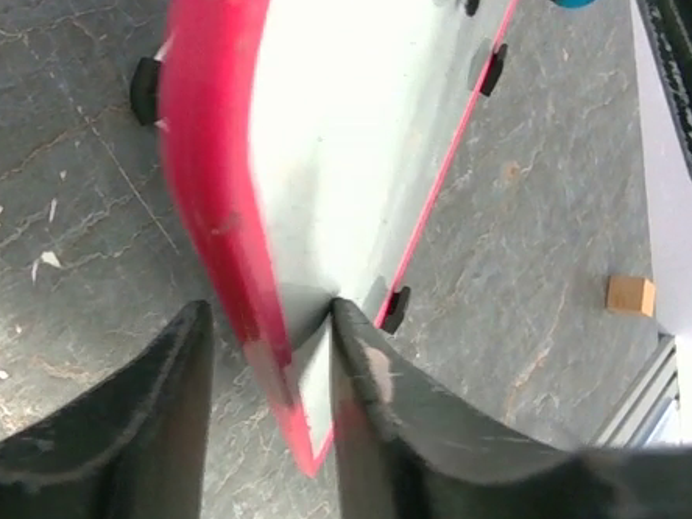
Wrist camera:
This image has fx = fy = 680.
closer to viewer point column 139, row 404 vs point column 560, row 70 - point column 139, row 404
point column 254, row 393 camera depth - 30.8 cm
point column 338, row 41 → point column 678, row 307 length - 74.4 cm
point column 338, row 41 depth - 10.1 cm
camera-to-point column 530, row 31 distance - 48.5 cm
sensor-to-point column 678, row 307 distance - 75.1 cm
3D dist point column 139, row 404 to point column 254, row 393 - 22.5 cm
